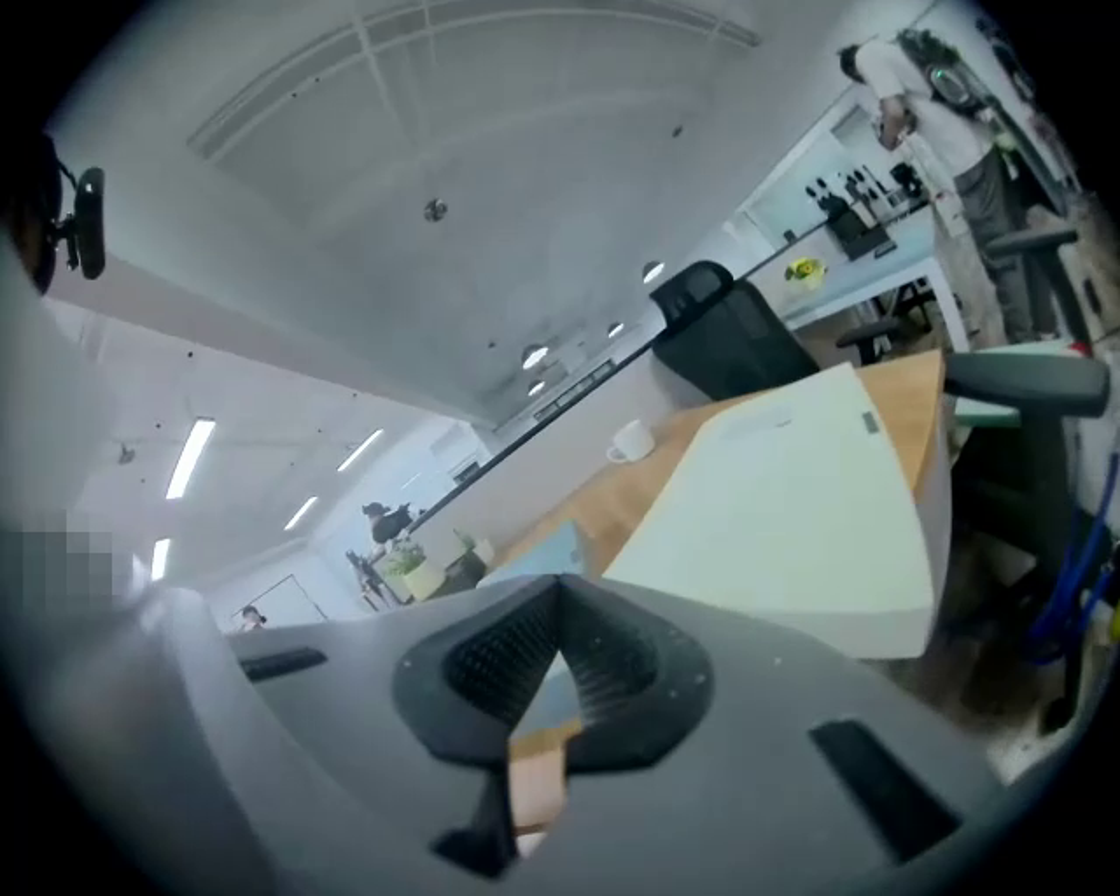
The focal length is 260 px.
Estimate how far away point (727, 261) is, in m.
3.740
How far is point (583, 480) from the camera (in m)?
0.878
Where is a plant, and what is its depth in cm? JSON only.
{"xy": [406, 555], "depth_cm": 60.4}
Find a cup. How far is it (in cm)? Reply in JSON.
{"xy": [632, 443], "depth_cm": 68.9}
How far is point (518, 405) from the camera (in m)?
6.953
